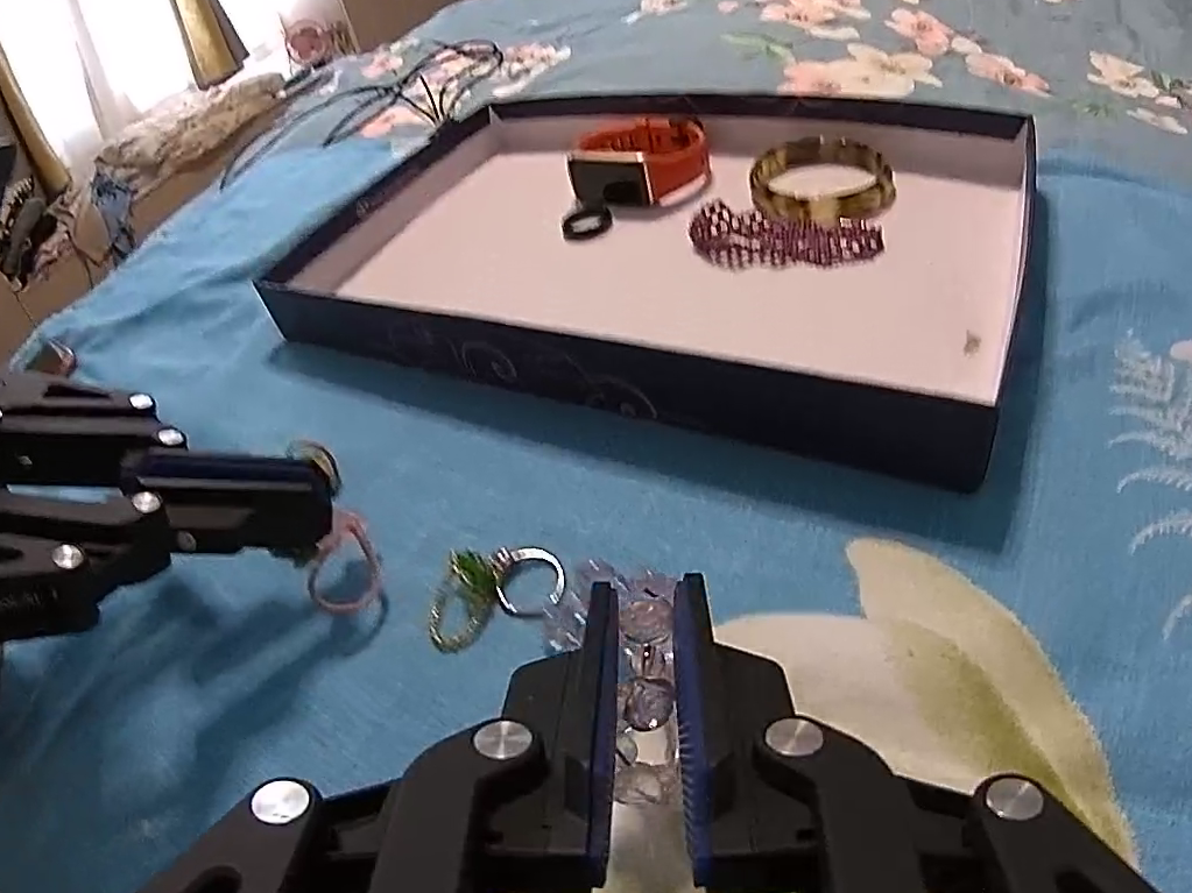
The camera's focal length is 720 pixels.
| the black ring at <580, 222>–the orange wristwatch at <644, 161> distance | 40 mm. |
